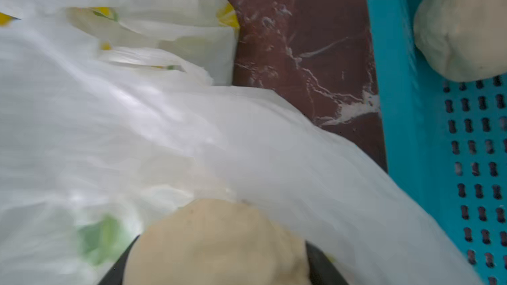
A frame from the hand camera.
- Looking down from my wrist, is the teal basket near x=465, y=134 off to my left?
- nope
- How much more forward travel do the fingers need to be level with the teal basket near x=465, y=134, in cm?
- 8.9 centimetres
